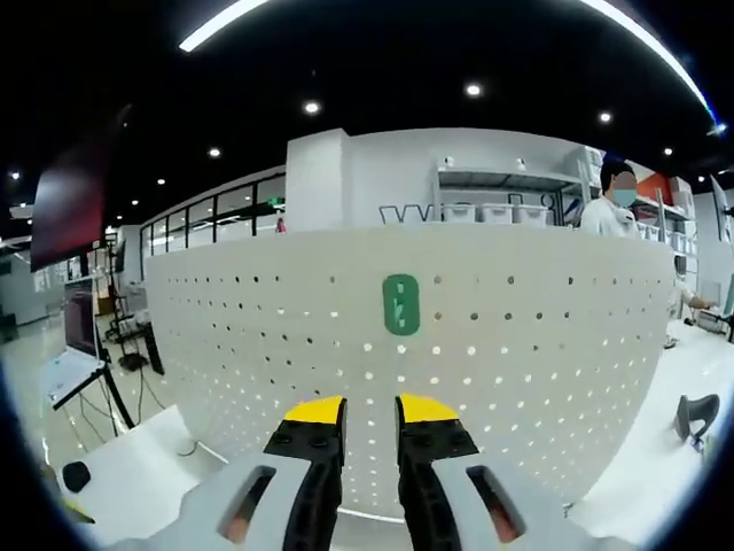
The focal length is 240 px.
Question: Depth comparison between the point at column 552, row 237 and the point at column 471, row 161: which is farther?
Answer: The point at column 471, row 161, it's more distant.

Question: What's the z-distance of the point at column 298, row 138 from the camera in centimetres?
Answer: Somewhere near 243.0 cm.

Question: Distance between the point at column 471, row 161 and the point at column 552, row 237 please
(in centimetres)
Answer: Estimated: 266.1 cm.

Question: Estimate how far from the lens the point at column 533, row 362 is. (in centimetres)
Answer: The camera is 14.8 cm from the point at column 533, row 362.

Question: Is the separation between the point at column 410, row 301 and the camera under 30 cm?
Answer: yes

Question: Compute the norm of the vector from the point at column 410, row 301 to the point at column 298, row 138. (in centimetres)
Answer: Approximately 299.5 cm.

